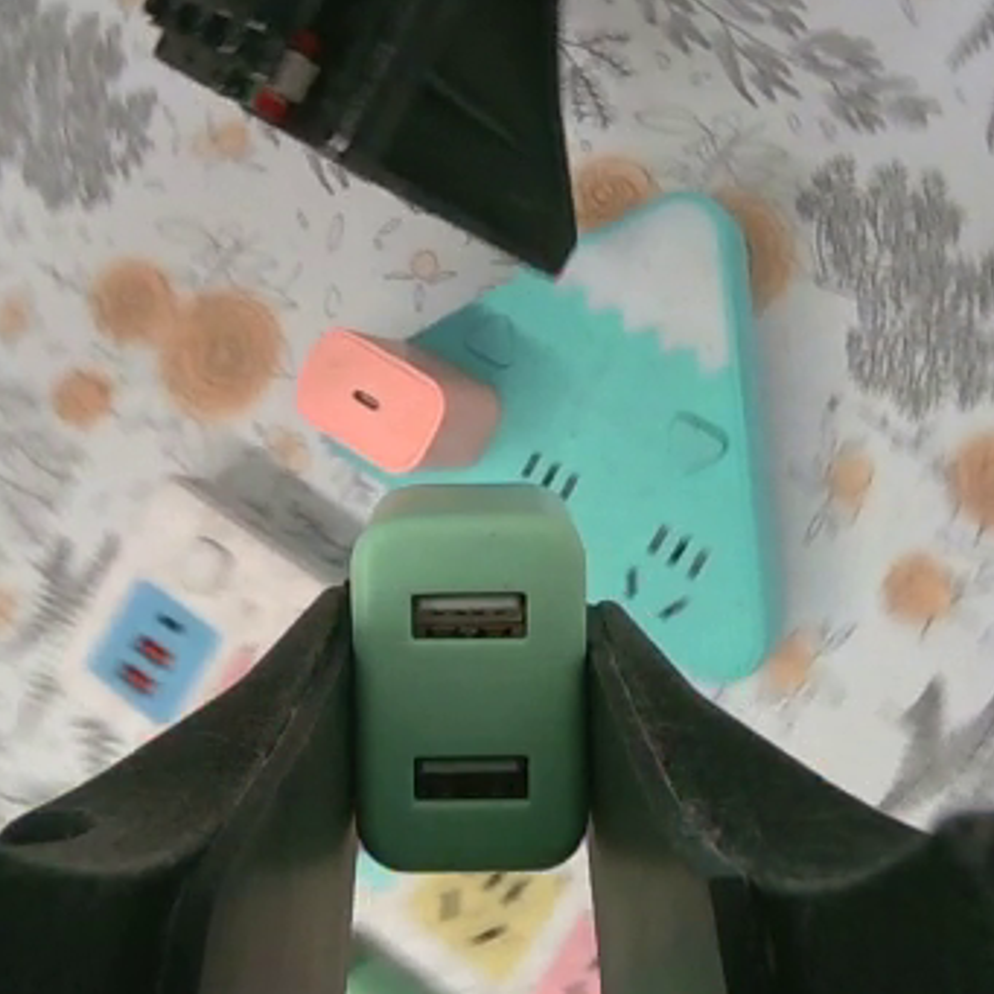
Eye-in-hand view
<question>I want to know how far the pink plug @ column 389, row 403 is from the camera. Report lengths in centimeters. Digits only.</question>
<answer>29.6</answer>
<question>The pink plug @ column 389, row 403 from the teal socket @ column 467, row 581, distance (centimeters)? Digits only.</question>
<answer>17.5</answer>
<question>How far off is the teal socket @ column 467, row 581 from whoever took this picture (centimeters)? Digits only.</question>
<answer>12.5</answer>
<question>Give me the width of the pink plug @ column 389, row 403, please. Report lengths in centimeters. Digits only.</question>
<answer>3.1</answer>
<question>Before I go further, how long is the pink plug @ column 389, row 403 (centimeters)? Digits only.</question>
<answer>5.4</answer>
